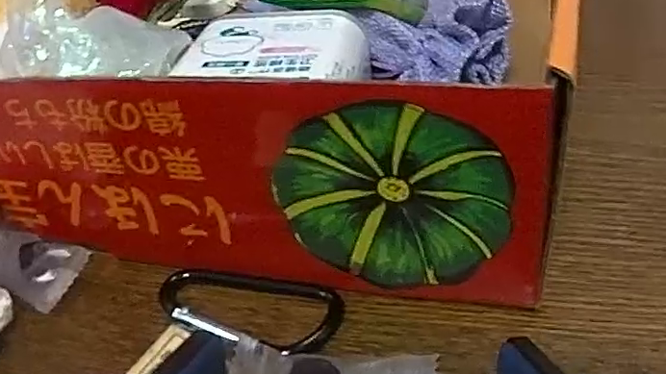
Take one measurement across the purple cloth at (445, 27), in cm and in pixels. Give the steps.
Physical span ≈ 5.3 cm
Opposite edges: (360, 23), (507, 30)
Span in pixels = √((507 - 360)² + (30 - 23)²) = 147 px
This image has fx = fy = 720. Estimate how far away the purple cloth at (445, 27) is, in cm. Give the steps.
Depth = focal length × physical span / span in pixels = 720 × 5.3 / 147 = 26.0 cm
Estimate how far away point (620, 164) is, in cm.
23.4
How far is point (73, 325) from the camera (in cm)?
20.0
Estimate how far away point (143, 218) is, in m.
0.200
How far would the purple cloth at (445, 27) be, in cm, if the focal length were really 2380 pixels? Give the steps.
Depth = focal length × physical span / span in pixels = 2380 × 5.3 / 147 = 85.8 cm
